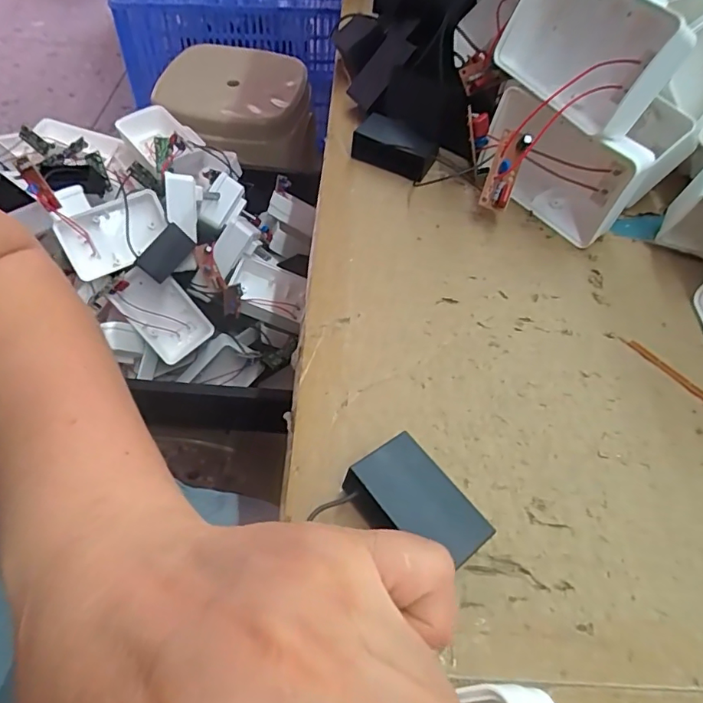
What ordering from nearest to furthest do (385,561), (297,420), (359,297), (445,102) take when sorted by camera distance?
(385,561) → (297,420) → (359,297) → (445,102)

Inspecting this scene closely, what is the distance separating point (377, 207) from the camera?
0.297m

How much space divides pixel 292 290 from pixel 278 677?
451 millimetres

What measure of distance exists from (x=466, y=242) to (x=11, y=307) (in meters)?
0.225

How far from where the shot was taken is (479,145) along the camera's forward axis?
11.92 inches

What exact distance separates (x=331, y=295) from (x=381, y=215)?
70 millimetres

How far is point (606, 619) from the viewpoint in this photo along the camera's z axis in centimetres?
17.6

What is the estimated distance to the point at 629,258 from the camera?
0.947ft

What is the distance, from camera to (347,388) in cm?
22.0

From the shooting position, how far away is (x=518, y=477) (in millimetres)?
204

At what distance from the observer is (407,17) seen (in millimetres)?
355

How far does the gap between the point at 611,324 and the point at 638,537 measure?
4.26 inches

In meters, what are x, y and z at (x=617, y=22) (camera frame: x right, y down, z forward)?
(0.129, -0.160, 0.244)

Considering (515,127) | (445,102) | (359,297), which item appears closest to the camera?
(359,297)

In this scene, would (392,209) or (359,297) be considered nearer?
(359,297)

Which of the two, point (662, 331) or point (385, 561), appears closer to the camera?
point (385, 561)

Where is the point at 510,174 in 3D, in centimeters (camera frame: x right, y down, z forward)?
(8.7, -9.7, 27.6)

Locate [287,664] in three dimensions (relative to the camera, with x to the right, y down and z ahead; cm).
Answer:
(-1.2, 5.9, 9.4)

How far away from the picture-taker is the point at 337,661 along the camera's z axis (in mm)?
98

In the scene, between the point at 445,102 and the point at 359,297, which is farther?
the point at 445,102

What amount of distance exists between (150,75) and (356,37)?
4.093ft

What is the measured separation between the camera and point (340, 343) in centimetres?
23.5

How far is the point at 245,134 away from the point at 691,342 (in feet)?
2.890
